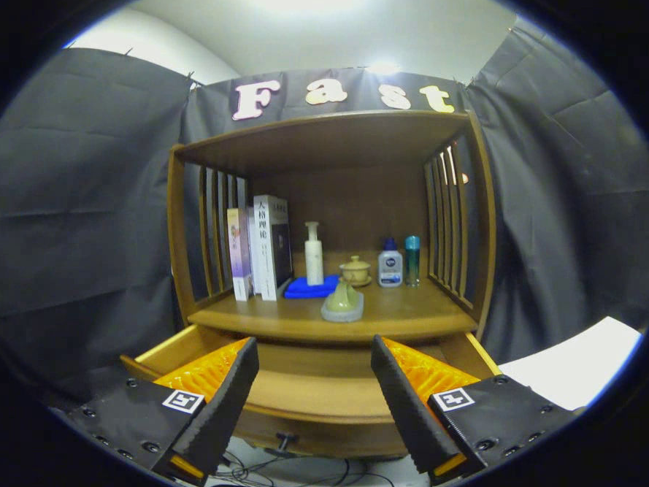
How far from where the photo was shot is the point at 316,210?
27.27 inches

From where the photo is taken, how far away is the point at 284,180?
0.700m

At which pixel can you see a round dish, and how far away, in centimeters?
(355, 274), 59.4 centimeters

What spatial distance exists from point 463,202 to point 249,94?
143.0 centimetres

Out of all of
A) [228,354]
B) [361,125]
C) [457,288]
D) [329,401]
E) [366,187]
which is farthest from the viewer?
[366,187]

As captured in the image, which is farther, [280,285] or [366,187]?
[366,187]

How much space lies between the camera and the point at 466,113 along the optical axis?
288mm

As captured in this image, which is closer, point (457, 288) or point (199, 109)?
point (457, 288)

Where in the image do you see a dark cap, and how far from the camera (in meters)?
[390, 243], 0.581 meters

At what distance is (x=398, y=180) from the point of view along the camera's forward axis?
2.119ft

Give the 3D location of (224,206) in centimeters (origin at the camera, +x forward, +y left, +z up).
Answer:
(57.2, 25.7, 10.9)

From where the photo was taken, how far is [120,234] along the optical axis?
71.0cm

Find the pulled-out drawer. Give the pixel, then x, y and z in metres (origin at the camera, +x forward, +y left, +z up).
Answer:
[320, 398], at (0.299, 0.005, -0.277)

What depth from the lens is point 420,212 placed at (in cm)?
64.1

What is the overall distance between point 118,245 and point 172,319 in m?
0.437

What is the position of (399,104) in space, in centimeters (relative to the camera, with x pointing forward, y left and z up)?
(116.8, -46.3, 96.6)

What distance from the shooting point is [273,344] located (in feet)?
1.605

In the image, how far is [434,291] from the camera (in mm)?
512

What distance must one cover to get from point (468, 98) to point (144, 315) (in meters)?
2.347

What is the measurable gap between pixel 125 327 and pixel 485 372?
1.100 meters

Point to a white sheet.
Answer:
[574,369]
